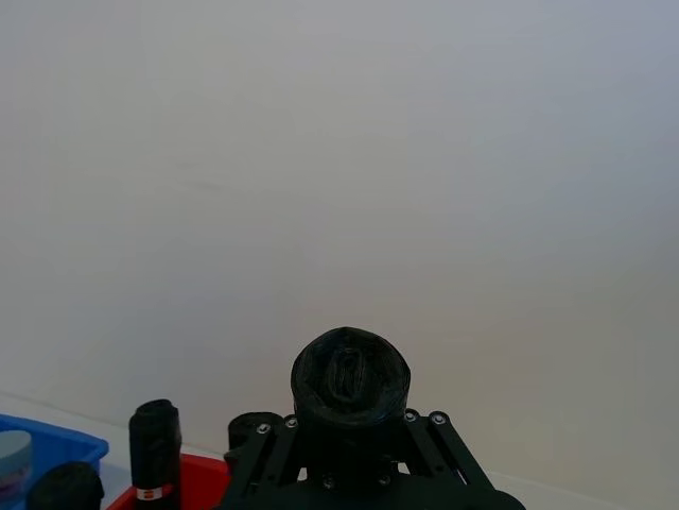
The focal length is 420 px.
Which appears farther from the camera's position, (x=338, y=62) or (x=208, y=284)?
(x=208, y=284)

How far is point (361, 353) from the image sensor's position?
138mm

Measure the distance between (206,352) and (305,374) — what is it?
440 mm

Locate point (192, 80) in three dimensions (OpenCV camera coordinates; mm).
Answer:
(-168, -202, 479)

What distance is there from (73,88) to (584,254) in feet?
2.040

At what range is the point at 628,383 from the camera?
1.277ft

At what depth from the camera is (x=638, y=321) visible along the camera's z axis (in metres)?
0.379

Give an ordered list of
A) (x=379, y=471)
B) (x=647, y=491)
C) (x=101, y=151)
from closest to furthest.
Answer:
(x=379, y=471) < (x=647, y=491) < (x=101, y=151)

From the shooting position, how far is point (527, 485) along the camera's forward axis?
1.208ft

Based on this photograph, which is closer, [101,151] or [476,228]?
[476,228]

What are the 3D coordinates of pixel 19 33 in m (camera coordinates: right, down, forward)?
(-0.417, -0.291, 0.544)

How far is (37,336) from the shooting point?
2.044 ft

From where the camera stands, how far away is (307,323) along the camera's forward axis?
48.4 centimetres

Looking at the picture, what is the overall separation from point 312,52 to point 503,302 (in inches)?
12.61

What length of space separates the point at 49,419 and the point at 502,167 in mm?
695

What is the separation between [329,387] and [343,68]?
1.229ft

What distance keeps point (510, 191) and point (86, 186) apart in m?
0.521

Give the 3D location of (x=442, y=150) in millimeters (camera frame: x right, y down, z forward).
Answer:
(102, -102, 407)

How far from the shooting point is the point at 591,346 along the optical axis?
1.293ft

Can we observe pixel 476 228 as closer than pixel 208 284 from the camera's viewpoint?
Yes

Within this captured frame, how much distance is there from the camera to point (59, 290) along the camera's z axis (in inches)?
23.33

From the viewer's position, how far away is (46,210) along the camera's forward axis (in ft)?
1.886

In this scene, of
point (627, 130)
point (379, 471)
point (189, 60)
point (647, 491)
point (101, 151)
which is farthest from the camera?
point (101, 151)
